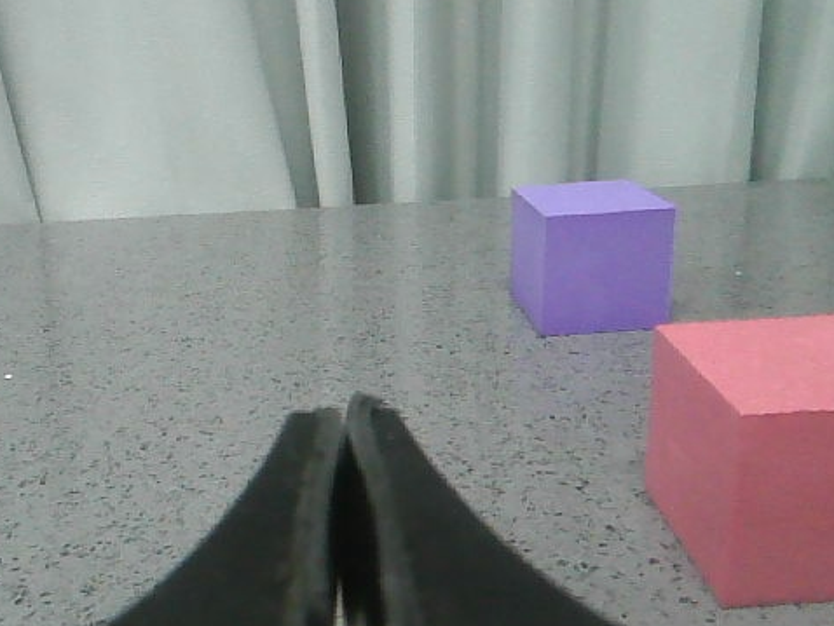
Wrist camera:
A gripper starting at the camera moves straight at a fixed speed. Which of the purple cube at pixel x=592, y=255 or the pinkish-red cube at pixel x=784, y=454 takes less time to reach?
The pinkish-red cube
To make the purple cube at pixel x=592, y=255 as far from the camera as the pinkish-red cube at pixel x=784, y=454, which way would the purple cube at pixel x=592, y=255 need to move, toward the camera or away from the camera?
Toward the camera
